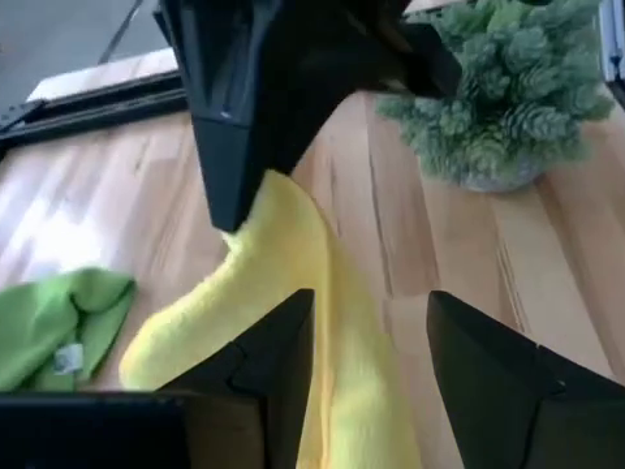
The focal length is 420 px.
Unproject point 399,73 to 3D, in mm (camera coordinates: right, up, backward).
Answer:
(28, 51, -132)

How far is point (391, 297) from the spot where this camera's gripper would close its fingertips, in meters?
0.20

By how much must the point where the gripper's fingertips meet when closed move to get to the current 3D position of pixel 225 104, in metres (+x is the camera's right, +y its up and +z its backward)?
(-0.041, 0.055, -0.009)

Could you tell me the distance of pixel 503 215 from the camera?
318 millimetres

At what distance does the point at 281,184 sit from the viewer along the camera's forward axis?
129 millimetres

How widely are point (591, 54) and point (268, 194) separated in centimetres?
22.3

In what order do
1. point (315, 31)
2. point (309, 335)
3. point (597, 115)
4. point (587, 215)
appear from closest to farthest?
point (309, 335) < point (315, 31) < point (597, 115) < point (587, 215)

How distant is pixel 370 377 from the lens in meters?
0.17

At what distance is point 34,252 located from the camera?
0.45 meters

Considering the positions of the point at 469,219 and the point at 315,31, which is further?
the point at 469,219

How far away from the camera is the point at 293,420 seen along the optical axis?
81 mm

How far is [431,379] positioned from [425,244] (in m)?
0.11

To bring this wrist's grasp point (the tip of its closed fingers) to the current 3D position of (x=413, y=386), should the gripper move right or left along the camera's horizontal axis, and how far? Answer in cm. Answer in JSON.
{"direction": "right", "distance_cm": 4.6}

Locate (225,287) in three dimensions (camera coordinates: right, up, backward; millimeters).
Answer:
(-27, -17, -134)

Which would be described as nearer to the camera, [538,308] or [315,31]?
[315,31]

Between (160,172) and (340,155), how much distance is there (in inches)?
8.08

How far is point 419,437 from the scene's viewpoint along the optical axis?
0.24 m

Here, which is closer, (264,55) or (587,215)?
(264,55)

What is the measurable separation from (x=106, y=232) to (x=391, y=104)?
12.35 inches

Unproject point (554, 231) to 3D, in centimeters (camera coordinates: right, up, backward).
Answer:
(17.8, 0.2, -29.8)

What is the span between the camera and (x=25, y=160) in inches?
22.71

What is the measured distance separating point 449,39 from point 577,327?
0.20 m

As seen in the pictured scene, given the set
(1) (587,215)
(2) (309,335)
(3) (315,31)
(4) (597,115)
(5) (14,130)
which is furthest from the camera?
(5) (14,130)

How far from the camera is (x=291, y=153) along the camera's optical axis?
13.2 cm

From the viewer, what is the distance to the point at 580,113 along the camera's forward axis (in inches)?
9.24

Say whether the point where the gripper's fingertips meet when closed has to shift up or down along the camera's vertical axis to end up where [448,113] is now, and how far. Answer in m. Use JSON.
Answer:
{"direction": "up", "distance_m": 0.094}

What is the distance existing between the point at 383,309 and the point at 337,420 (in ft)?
0.45
